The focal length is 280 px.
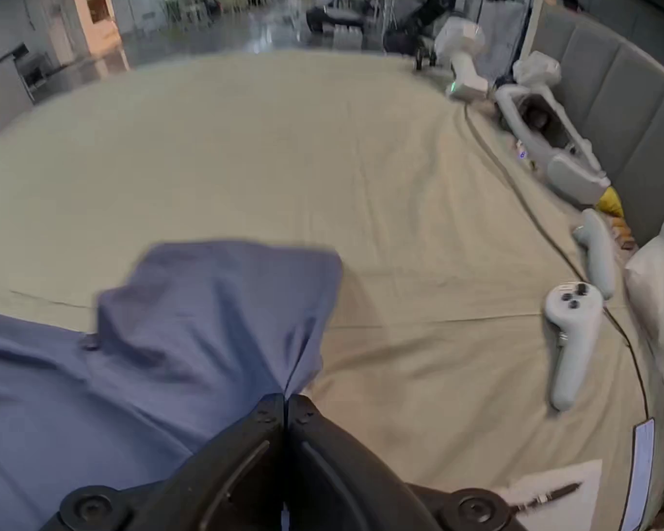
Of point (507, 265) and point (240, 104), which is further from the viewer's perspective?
point (240, 104)

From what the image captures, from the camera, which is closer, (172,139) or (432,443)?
(432,443)

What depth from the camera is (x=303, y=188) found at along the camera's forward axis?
267mm

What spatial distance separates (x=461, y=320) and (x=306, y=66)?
1.884 ft

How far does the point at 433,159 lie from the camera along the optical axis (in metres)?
0.326

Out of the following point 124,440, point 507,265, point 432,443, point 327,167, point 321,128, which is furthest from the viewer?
point 321,128

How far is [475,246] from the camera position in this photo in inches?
10.01

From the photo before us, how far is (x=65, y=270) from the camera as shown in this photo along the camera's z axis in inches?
7.20

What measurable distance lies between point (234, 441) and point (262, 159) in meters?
0.284

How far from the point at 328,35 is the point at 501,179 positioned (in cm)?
357.4

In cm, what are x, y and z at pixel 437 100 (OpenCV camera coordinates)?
(21.7, -32.1, 46.0)

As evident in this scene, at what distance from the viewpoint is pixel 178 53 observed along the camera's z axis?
2.351m

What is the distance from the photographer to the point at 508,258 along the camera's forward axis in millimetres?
252

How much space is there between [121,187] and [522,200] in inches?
19.80

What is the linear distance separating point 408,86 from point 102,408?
2.191 ft

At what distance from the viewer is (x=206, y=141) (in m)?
0.304

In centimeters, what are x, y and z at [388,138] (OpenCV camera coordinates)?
(7.9, -16.7, 34.0)

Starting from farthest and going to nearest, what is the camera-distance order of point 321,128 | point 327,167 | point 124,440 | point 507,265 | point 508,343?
1. point 321,128
2. point 327,167
3. point 507,265
4. point 508,343
5. point 124,440

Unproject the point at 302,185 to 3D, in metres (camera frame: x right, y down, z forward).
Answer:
(-0.028, -0.081, 0.269)

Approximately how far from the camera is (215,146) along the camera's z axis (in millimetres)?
298

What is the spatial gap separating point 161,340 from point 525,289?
31.4cm

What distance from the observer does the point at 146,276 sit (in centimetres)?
17.2

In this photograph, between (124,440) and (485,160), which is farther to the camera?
(485,160)
